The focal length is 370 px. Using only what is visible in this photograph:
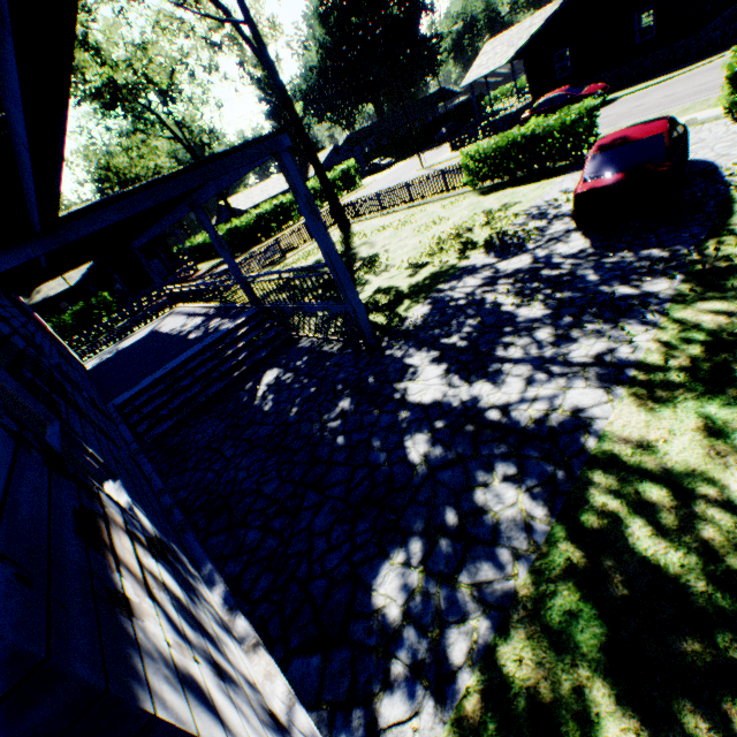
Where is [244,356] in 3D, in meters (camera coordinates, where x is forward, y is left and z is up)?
(10.09, 3.39, 0.33)

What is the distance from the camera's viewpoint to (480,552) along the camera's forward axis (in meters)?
3.71

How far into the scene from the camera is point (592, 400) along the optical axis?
4668 millimetres

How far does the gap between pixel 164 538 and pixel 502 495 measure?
3.44 m

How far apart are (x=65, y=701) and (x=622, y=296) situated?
7.54 m

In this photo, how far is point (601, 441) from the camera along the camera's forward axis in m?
4.16

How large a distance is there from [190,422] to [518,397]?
25.4 ft

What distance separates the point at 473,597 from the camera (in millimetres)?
3400

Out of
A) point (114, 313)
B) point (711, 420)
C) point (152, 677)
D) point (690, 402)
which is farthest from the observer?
point (114, 313)

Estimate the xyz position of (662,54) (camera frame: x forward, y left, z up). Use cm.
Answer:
(2372, -1894, 2020)

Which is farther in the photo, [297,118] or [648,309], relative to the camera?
[297,118]

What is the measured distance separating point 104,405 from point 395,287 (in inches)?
321

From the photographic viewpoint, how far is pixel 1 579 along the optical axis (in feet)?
3.74

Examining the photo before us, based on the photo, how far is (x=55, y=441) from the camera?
9.30 feet

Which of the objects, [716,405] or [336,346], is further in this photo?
[336,346]

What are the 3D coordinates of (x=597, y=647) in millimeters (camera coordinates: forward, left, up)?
(2783, -1726, -2109)

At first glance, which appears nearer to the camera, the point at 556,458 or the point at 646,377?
the point at 556,458

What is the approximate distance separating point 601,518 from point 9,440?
459 centimetres

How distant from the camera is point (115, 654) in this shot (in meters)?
1.34

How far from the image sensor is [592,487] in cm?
378

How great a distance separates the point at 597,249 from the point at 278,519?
26.8 feet

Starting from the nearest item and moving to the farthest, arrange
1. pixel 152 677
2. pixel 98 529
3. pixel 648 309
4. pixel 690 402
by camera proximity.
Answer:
pixel 152 677
pixel 98 529
pixel 690 402
pixel 648 309

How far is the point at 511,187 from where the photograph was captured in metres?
15.1
